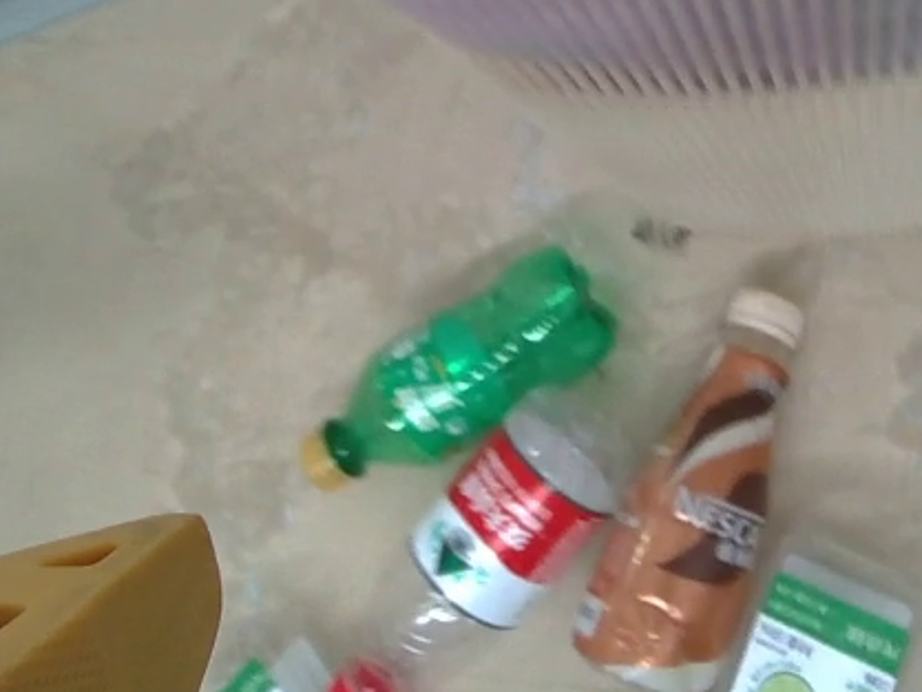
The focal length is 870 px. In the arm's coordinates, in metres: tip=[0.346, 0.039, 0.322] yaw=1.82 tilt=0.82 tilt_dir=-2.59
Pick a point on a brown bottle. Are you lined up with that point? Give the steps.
Brown bottle: pixel (695, 525)
Going straight down, the gripper lands at: (803, 524)
Gap right in the picture: about -0.036 m
Gap up in the picture: about 0.000 m
Picture right, in the arm's axes = (cos(yaw), sin(yaw)) = (cos(1.82), sin(1.82)) = (-0.247, 0.969)
Picture up, in the arm's axes = (-sin(yaw), cos(yaw)) = (-0.969, -0.247)
Move = gap right * picture right + gap up * picture up = -0.036 * (-0.247, 0.969) + 0.000 * (-0.969, -0.247) = (0.009, -0.035) m
New position = tip + move = (0.346, 0.039) + (0.009, -0.035) = (0.355, 0.004) m
Distance to move = sqrt(0.009^2 + (-0.035)^2) = 0.036 m
Lined up (within 0.02 m)? 0.036 >= 0.02, so no
